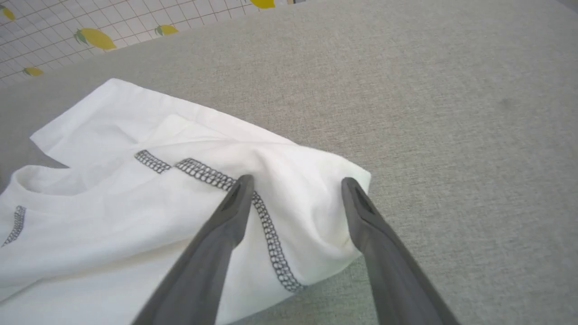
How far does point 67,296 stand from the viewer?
0.127 meters

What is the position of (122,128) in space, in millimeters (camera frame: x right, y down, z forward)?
(-150, -30, 195)

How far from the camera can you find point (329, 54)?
21.4cm

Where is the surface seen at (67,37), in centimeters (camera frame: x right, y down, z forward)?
(-75.8, -42.5, 71.2)

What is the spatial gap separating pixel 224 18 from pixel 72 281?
0.803m

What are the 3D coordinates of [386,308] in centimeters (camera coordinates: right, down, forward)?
(2.7, 4.1, 6.1)

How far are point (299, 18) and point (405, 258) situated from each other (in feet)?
0.935

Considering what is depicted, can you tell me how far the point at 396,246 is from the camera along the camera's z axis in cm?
7.0

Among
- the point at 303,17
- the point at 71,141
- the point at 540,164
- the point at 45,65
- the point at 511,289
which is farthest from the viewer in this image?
the point at 45,65

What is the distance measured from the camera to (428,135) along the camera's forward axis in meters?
0.156

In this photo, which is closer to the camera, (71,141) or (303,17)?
(71,141)

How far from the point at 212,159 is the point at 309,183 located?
2.31 inches

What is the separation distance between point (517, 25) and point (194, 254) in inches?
13.30

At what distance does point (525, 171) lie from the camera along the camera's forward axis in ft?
0.449

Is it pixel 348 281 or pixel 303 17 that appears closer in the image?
pixel 348 281

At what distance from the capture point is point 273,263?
4.32 inches

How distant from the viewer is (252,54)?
23.4 centimetres

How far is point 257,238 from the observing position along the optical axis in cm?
11.3

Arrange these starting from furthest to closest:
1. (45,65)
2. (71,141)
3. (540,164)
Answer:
1. (45,65)
2. (71,141)
3. (540,164)

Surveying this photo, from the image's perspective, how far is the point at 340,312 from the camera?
0.115 m

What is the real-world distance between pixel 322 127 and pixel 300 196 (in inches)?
3.05

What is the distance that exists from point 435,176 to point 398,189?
1.01 inches

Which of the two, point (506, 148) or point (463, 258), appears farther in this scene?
point (506, 148)
